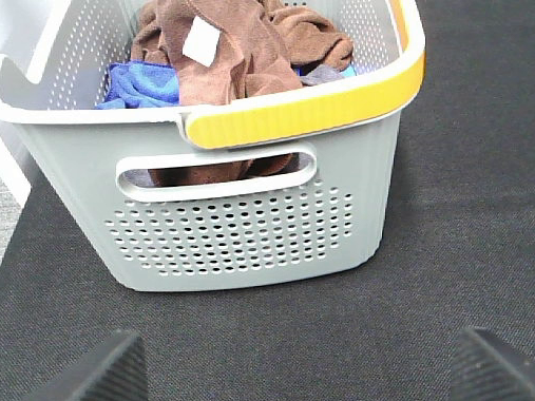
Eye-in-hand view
Prompt: Where do I need to move, side to side and up and down, to be pointing at the reddish-brown towel located at (231, 48) (cm)? Use signs: + is right and up.
Response: (-5.3, 5.9)

Prompt: Where do I need to move, side to side and up and down, to be pointing at the blue cloth located at (136, 83) (cm)? Positive means right and up.
Response: (-14.3, 2.7)

Prompt: For alignment with the grey basket located at (248, 226), is a left correction of the hand required? (yes/no)
Response: yes

Prompt: Along the gripper's pointing direction, how far is the fingertip plane from the reddish-brown towel located at (231, 48) (cm)?
Response: 38.6

Prompt: Determine the axial distance between the fingertips and the blue cloth located at (136, 83). In cm, please.
Response: 40.2

